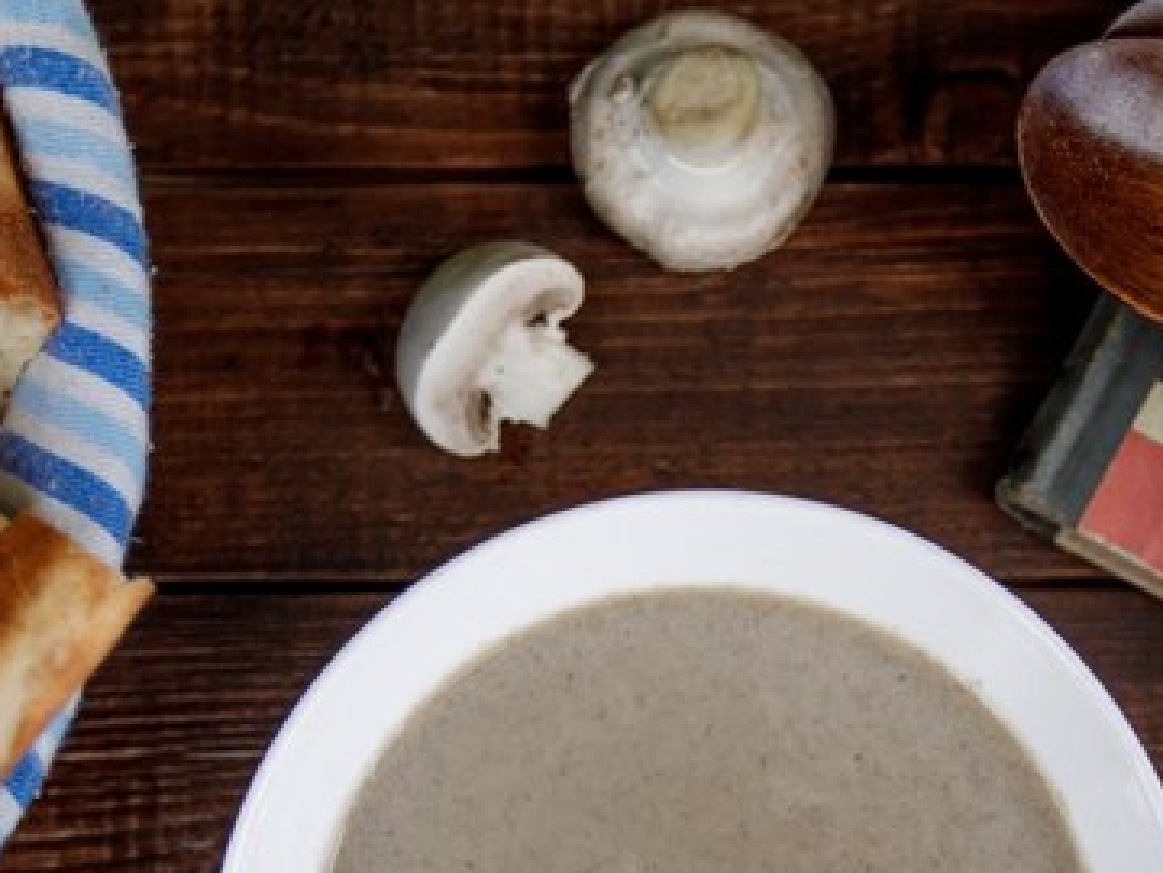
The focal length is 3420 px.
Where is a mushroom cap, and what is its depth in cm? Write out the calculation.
Position in the image: (702, 137)
Edge pixels: (576, 79), (815, 195)
Span in the image = √((815 − 576)² + (195 − 79)²) = 266 px
Physical span ≈ 5.0 cm
Distance from the camera = focal length × physical span / span in the image = 3420 × 5.0 / 266 = 64.3 cm
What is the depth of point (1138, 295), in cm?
64.1
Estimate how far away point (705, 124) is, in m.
0.631
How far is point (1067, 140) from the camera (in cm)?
63.6
